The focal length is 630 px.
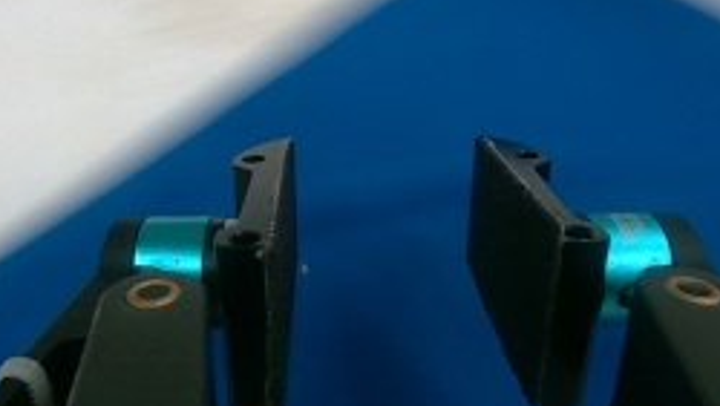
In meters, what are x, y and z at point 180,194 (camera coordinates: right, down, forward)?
(-0.046, -0.002, 0.157)

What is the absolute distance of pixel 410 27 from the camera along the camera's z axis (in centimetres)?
18.3

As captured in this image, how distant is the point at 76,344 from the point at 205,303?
1.7cm

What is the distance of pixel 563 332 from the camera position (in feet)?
0.270

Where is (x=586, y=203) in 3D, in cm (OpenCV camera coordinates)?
(5.4, 0.0, 15.5)

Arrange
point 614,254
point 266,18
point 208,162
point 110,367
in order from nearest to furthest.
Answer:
point 110,367 → point 614,254 → point 208,162 → point 266,18

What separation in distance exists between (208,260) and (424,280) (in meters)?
0.077

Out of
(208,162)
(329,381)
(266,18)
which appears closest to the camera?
(329,381)

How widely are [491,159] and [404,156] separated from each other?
0.059 m

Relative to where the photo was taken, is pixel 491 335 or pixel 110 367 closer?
pixel 110 367

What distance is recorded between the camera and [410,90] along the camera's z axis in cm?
17.2

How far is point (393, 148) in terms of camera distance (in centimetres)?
16.3

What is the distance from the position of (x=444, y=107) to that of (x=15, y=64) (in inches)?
4.99

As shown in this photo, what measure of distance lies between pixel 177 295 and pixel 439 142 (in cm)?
10.5

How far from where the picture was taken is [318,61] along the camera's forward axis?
6.99 inches

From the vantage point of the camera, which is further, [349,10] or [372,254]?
[349,10]

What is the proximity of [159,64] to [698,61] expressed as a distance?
0.150 m

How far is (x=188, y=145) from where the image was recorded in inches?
6.48

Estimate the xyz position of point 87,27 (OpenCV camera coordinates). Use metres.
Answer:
(-0.084, -0.054, 0.186)

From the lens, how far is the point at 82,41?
18.3 centimetres

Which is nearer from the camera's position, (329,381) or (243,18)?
(329,381)

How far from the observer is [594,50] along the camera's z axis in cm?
17.7

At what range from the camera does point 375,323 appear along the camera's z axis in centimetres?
14.4
